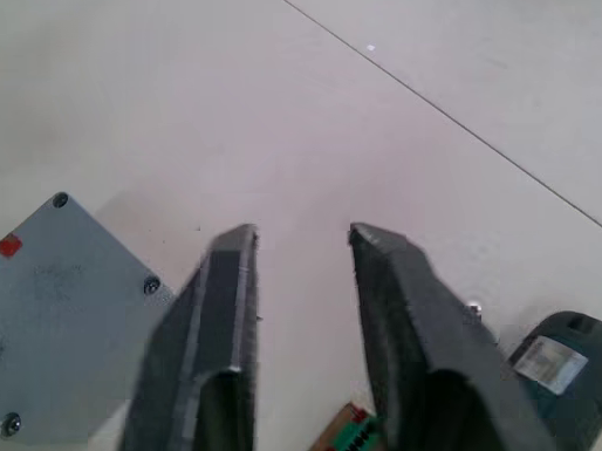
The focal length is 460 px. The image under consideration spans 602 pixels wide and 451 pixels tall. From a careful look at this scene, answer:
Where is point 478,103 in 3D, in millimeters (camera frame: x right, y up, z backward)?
(109, 75, -285)

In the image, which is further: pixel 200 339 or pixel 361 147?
pixel 361 147

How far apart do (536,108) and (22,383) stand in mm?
300

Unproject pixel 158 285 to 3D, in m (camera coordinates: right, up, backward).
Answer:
(-0.055, -0.023, -0.176)

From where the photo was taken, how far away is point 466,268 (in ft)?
0.765

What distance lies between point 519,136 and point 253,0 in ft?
0.700

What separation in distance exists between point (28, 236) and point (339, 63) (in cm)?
21.6

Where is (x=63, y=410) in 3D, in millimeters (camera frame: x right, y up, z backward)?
(-86, -67, -163)

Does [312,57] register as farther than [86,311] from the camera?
Yes

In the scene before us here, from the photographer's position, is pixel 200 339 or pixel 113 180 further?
pixel 113 180

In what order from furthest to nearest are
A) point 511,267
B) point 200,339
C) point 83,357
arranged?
point 511,267, point 83,357, point 200,339

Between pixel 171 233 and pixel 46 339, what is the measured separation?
9.3 centimetres

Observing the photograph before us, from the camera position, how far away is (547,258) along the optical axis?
0.235 m

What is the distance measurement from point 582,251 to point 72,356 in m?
0.239

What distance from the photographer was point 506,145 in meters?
0.270

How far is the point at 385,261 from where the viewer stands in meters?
0.077

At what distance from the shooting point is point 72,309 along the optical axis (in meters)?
0.172

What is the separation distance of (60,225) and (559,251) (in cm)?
23.6

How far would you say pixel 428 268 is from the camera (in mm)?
76

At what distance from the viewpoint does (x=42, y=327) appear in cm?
16.8

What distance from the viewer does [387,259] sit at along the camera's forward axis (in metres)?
0.077

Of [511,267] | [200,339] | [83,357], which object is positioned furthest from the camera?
[511,267]

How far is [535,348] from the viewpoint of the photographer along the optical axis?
0.191 meters
